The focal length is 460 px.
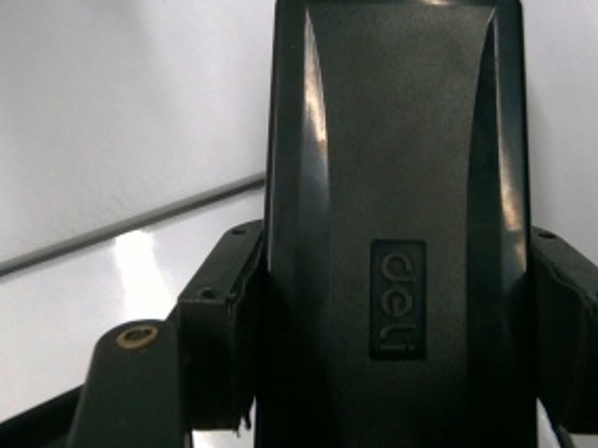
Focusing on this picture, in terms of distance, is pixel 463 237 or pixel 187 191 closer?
pixel 463 237

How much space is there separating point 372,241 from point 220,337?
2.8 centimetres

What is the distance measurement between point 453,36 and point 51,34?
0.111m

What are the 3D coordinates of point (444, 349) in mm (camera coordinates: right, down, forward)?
(23, 20, 71)

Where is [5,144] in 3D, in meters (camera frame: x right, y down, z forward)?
(-0.077, -0.021, 0.127)

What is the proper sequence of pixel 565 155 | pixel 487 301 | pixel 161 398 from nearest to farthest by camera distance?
1. pixel 161 398
2. pixel 487 301
3. pixel 565 155

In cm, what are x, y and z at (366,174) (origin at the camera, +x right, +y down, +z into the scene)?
(1.1, -0.8, 7.5)

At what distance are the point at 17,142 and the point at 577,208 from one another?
14.8cm

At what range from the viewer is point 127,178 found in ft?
0.404

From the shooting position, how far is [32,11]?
132mm

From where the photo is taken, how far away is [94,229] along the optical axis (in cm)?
12.2

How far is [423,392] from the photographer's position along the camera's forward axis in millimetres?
70

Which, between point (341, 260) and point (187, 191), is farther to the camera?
point (187, 191)

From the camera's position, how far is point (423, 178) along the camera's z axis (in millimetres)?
74

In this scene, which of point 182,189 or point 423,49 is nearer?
point 423,49

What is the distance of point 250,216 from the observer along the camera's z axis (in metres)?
0.117

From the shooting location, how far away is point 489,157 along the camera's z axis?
0.073 m

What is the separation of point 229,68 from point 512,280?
0.091 m

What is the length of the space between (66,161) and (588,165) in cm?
13.7

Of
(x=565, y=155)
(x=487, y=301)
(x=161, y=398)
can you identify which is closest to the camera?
(x=161, y=398)

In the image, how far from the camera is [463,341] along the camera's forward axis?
0.071m

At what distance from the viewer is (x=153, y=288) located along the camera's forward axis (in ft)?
0.380
